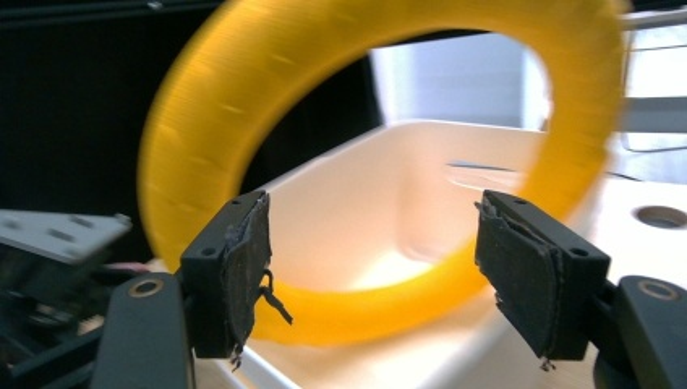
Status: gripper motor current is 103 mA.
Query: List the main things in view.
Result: Yellow ring, white tub, black gripper fingers, pale table surface
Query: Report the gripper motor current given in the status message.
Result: The gripper motor current is 103 mA.
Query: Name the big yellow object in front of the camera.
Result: A yellow ring
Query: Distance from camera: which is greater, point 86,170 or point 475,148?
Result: point 86,170
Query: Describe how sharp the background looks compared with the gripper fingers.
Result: Blurrier than the fingers
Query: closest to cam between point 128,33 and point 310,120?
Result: point 128,33
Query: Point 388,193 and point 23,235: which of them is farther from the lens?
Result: point 388,193
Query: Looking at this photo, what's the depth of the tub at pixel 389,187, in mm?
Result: 367
